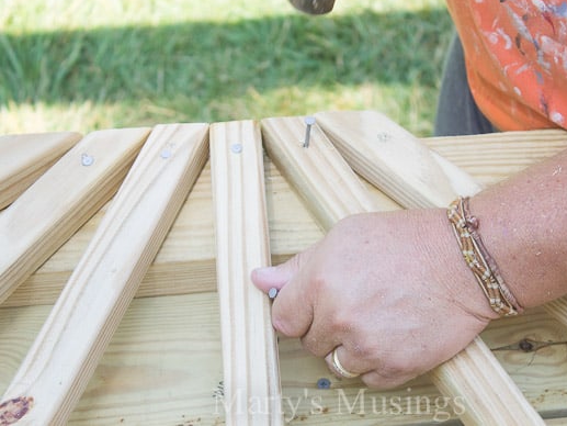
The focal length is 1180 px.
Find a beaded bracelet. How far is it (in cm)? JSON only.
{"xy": [480, 259], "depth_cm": 58.5}
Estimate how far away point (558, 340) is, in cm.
63.8
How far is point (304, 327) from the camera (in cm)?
60.4
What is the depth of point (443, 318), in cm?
59.0
